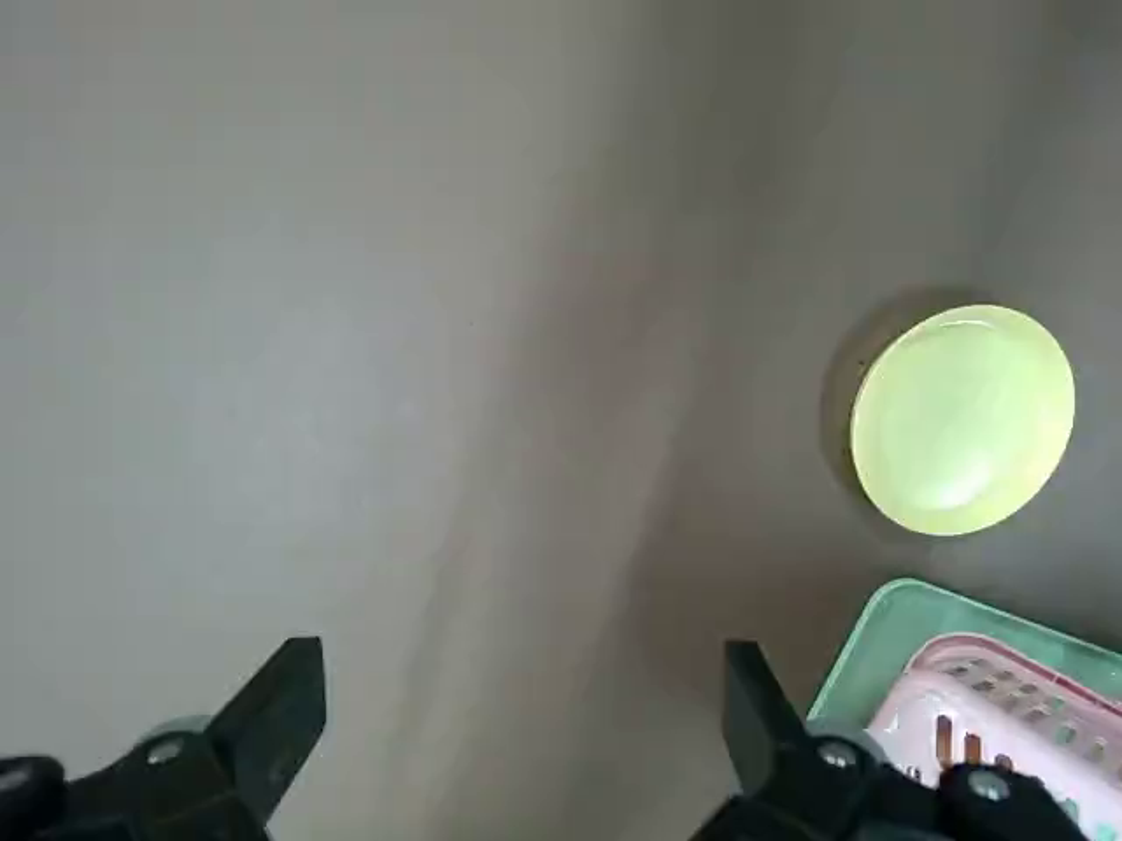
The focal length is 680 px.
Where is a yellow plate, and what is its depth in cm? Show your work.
Pixel: (965, 410)
Endpoints: (877, 506), (1049, 334)
Apparent size = sqrt((1049 - 877)^2 + (506 - 334)^2) = 243 px
True size ≈ 18.5 cm
Distance = focal length * true size / apparent size = 680 * 18.5 / 243 = 51.8 cm
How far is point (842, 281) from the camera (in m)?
0.513
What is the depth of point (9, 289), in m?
0.455
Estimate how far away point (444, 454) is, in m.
0.512
